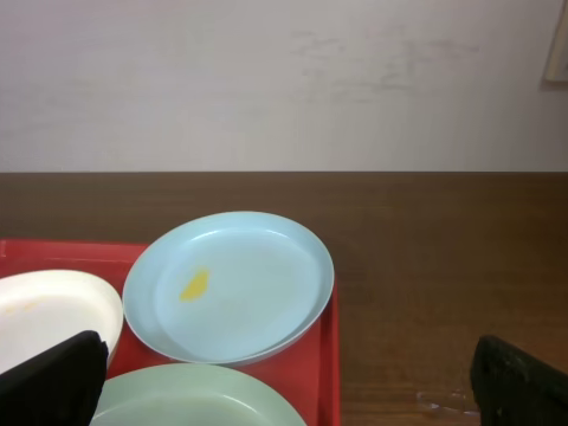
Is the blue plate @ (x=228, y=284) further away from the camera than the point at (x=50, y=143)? no
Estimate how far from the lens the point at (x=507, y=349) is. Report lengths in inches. 3.2
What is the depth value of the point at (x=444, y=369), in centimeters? 29.2
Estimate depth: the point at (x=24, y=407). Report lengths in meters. 0.068
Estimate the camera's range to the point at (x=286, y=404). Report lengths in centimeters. 24.3
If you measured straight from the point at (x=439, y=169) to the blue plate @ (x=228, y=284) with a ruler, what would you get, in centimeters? 43.6
